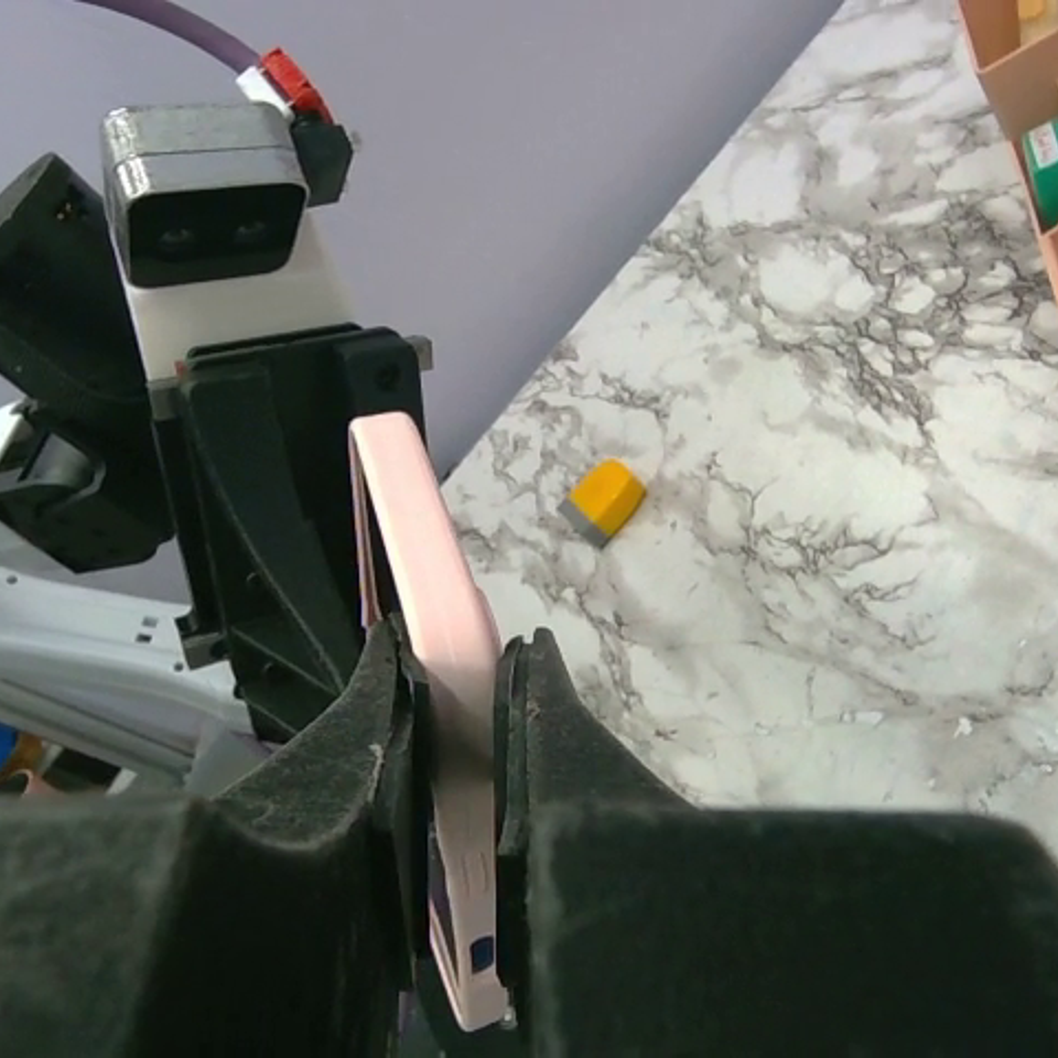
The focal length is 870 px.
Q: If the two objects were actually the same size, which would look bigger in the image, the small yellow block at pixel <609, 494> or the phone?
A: the phone
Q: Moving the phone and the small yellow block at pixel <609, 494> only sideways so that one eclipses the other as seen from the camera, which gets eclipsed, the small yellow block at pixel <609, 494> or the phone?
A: the small yellow block
